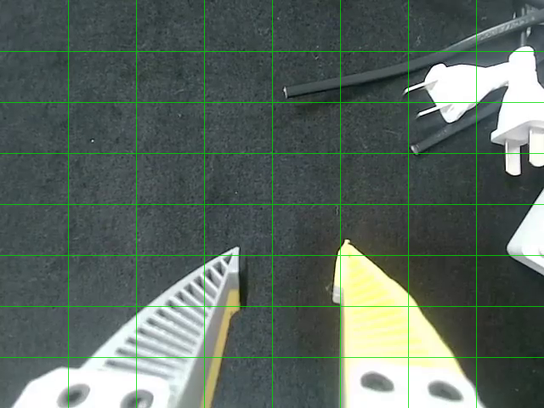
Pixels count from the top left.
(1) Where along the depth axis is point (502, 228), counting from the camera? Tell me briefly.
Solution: Maybe 15.7 centimetres.
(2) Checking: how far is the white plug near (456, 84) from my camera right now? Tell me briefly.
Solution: Maybe 16.3 centimetres.
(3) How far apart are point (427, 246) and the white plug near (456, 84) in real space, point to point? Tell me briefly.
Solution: The distance is about 6.9 centimetres.
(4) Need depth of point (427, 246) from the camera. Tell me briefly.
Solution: It's roughly 15.9 centimetres from the lens.
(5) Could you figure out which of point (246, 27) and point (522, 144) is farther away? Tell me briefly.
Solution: Point (246, 27) is more distant.
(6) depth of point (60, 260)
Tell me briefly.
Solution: Maybe 17.5 centimetres.
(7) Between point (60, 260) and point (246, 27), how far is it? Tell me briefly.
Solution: ~14.1 centimetres
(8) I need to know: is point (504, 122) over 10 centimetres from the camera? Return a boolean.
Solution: True
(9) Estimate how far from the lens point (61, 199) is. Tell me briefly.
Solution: I'd say 18.2 centimetres.
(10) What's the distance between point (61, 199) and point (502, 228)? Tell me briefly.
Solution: Estimated: 19.3 centimetres.
